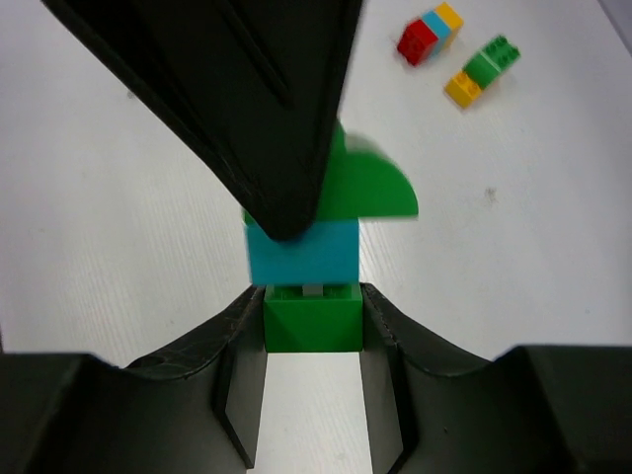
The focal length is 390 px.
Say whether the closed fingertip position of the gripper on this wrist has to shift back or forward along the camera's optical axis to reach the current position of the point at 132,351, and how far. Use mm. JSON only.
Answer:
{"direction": "forward", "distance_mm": 150}

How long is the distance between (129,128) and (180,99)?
309 millimetres

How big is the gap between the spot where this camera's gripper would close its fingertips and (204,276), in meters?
0.19

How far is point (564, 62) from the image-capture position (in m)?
0.44

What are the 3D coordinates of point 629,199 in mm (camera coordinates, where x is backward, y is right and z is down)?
(-401, 331, -37)

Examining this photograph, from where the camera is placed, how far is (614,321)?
0.36m

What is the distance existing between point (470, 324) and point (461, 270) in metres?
0.05

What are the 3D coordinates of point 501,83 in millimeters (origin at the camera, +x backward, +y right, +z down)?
(-418, 205, -165)

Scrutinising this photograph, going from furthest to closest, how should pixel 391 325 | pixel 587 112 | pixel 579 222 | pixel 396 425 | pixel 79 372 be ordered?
pixel 587 112
pixel 579 222
pixel 391 325
pixel 396 425
pixel 79 372

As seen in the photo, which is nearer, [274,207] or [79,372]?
[79,372]

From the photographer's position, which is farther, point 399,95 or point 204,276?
point 399,95

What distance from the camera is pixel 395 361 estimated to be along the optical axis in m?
0.07

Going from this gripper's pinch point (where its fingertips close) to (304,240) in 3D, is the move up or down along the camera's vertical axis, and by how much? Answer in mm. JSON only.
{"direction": "up", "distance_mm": 19}

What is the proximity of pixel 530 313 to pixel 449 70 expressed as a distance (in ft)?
0.85

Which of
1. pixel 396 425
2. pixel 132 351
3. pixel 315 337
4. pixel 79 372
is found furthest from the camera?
pixel 132 351

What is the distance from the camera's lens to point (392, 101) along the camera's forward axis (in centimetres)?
39.3

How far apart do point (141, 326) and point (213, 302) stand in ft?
0.19

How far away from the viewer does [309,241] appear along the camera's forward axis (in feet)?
0.37

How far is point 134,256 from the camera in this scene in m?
0.32

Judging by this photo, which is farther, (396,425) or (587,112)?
(587,112)

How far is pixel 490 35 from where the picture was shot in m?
0.43

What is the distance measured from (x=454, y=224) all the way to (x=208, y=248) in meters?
0.23

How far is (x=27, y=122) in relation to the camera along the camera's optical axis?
0.34 m

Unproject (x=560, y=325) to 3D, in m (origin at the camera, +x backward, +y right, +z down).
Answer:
(-0.353, 0.227, 0.082)

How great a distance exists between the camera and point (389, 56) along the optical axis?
408mm

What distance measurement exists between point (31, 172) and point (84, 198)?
0.05m

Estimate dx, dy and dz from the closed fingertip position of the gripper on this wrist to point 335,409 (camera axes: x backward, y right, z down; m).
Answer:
(-0.158, 0.018, 0.117)
